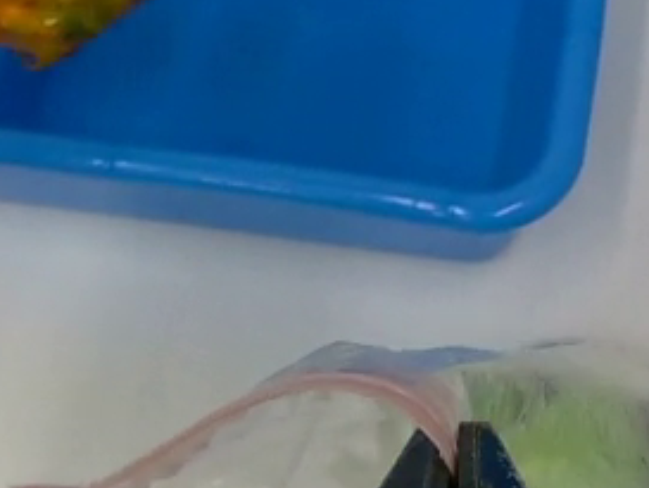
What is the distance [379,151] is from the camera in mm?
541

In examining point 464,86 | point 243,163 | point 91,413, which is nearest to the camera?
point 243,163

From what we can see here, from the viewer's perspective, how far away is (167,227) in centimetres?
54.9

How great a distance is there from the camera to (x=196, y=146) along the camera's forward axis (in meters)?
0.563

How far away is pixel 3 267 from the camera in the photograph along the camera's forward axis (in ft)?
1.830

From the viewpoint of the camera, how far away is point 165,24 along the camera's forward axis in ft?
1.977

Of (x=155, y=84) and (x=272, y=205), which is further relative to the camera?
(x=155, y=84)

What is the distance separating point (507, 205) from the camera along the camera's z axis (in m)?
0.381

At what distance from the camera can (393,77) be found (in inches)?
22.02

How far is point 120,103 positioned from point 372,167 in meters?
0.159

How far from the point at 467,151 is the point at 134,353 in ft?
0.704

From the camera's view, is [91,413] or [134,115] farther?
[134,115]

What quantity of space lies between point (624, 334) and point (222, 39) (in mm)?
300

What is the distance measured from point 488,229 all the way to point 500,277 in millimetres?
122

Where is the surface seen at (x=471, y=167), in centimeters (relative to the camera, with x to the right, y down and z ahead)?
(8.4, -4.3, 52.7)

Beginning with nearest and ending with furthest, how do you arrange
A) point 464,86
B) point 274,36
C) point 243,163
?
point 243,163, point 464,86, point 274,36

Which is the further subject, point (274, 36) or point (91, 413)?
point (274, 36)

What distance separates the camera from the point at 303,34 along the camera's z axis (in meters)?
0.582

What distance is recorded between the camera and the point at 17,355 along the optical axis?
0.534 meters

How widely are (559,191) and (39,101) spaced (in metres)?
0.346

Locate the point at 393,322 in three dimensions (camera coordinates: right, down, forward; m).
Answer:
(0.038, 0.042, 0.501)

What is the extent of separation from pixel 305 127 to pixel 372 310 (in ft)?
0.394

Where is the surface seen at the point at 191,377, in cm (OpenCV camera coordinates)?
(-6.9, 7.1, 51.0)
